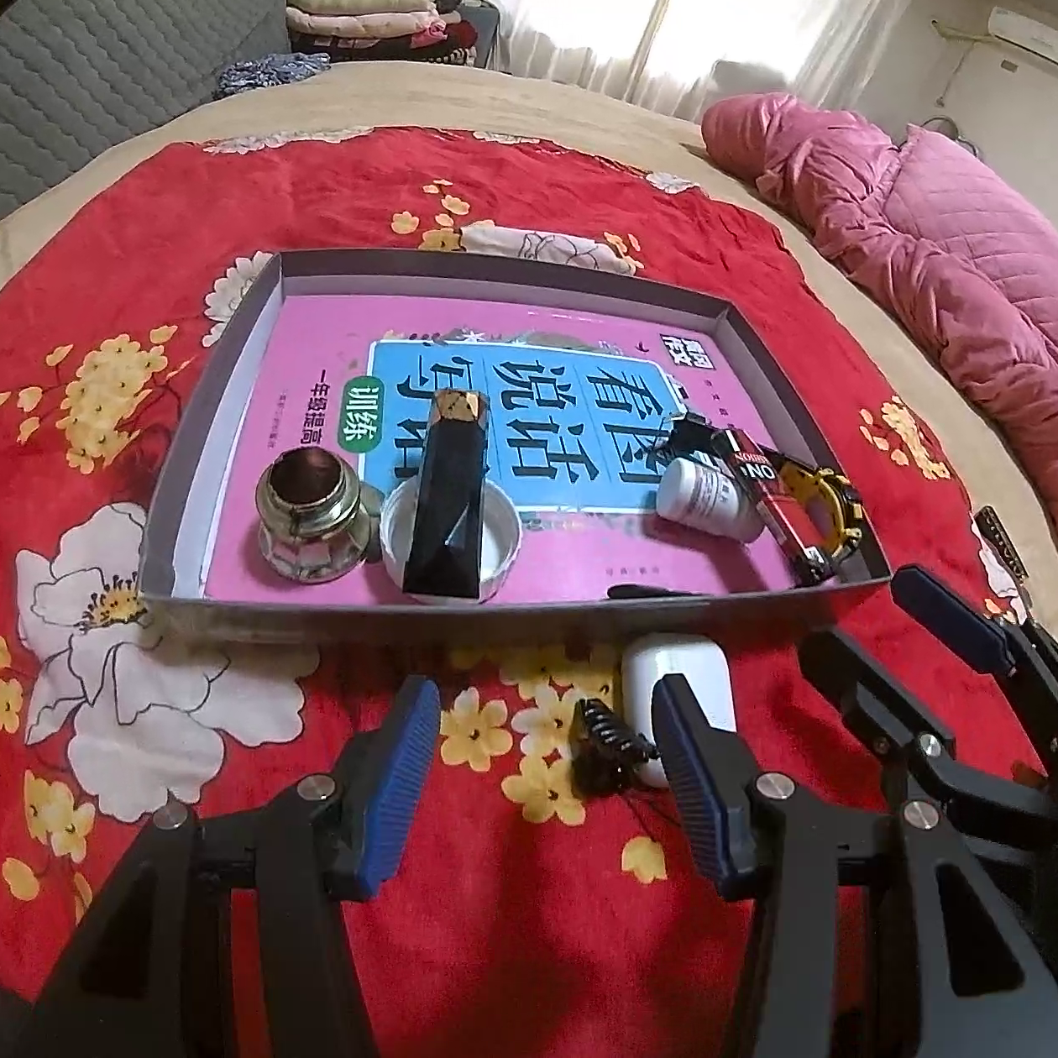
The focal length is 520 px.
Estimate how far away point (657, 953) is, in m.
0.131
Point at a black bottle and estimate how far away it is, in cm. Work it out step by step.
Pixel: (446, 512)
Opposite edges: (419, 491), (484, 496)
Size in the image = √((484 - 419)² + (496 - 491)²) = 65 px
True size ≈ 2.0 cm
Depth = focal length × true size / size in the image = 520 × 2.0 / 65 = 16.0 cm
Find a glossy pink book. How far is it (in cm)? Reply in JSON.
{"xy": [320, 345], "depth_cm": 23.3}
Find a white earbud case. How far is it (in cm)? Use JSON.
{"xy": [704, 662], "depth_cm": 18.5}
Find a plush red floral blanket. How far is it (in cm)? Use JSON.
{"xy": [237, 244], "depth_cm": 26.7}
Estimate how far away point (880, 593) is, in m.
0.238
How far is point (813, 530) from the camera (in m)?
0.194
